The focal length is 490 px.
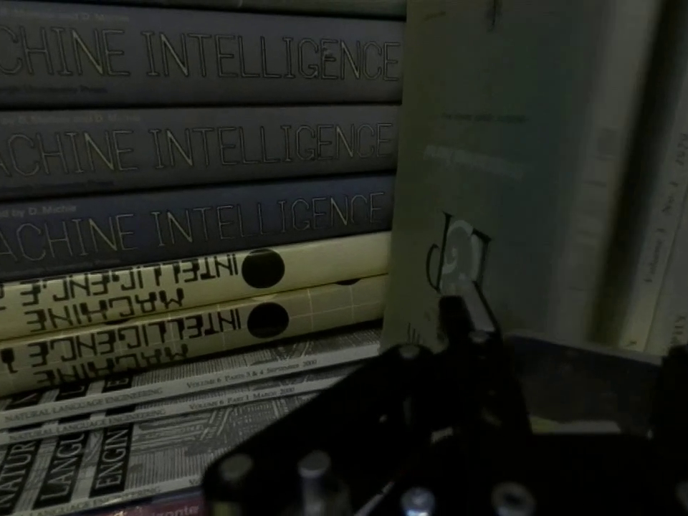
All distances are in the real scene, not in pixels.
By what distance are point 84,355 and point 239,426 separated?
87 mm

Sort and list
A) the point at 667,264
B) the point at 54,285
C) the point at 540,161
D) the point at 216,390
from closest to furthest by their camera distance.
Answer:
the point at 667,264
the point at 540,161
the point at 54,285
the point at 216,390

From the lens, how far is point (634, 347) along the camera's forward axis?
0.141 metres

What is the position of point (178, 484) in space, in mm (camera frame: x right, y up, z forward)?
(-76, -105, 234)

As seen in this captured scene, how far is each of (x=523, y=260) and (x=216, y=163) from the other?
0.162m

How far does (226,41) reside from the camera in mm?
238

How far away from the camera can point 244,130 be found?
0.255 meters

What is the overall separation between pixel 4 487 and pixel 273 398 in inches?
5.03

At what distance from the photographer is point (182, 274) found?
26.7 cm

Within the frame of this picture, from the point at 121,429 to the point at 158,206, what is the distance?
0.397 feet

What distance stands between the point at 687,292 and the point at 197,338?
0.757 ft

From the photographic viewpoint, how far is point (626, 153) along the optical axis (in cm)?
13.1

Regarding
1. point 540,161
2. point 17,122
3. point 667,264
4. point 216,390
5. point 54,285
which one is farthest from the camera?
point 216,390

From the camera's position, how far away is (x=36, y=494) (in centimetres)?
22.9

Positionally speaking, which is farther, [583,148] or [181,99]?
[181,99]

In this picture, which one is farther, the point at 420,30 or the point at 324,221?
the point at 324,221

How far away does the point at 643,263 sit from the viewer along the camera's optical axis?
0.133 m

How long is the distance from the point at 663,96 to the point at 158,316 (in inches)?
9.68

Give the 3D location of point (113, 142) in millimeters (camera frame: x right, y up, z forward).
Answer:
(-108, 55, 240)

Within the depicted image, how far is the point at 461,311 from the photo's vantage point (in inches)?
5.50

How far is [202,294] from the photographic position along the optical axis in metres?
0.272

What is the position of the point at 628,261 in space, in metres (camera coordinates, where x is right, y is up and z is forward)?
(0.082, -0.001, 0.136)
